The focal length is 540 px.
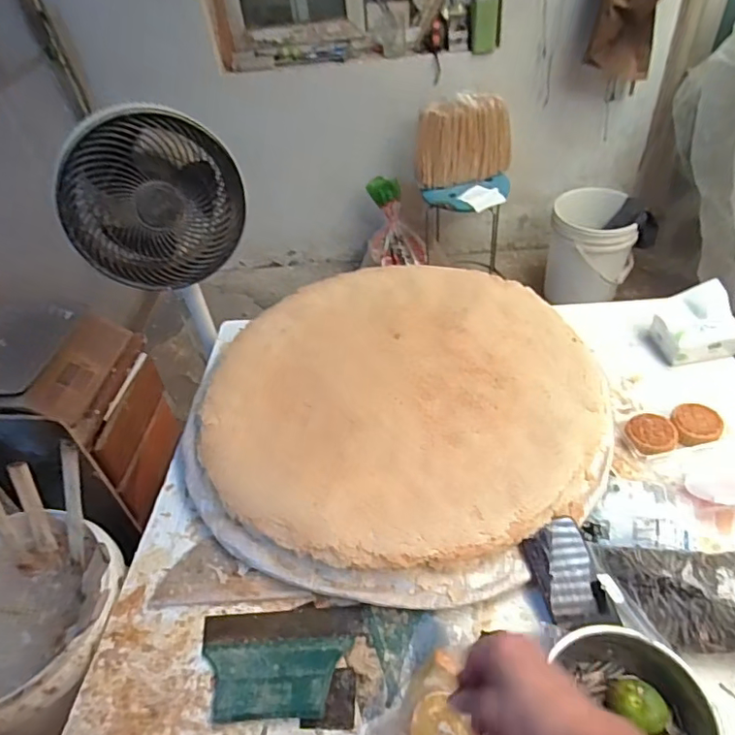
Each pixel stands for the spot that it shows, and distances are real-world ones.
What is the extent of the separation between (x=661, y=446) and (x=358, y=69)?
1.736 metres

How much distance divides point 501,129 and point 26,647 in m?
1.883

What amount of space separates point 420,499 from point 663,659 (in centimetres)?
31.2

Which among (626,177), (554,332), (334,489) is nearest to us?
(334,489)

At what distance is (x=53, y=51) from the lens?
1804 mm

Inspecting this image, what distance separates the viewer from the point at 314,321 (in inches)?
39.01

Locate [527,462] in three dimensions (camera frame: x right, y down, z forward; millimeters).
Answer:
(217, 128, 735)

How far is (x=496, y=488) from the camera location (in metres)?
0.717

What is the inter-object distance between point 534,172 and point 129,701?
216.1 centimetres

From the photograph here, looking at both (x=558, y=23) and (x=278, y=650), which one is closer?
(x=278, y=650)

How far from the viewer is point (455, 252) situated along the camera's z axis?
243.2 cm

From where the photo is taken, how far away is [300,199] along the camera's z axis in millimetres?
2265

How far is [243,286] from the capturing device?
240.2 centimetres

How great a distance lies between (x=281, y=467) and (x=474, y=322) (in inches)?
16.58

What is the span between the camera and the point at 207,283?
7.756ft

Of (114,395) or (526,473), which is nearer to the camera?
(526,473)

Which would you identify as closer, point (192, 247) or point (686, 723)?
point (686, 723)

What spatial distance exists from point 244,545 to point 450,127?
1564 millimetres

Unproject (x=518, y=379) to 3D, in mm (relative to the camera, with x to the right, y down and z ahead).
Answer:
(233, 19, 839)

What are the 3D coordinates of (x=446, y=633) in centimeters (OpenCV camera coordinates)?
(8.9, 30.1, 61.2)

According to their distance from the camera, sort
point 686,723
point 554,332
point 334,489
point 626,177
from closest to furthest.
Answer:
1. point 686,723
2. point 334,489
3. point 554,332
4. point 626,177

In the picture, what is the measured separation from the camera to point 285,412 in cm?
85.3

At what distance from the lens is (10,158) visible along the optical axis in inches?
60.75
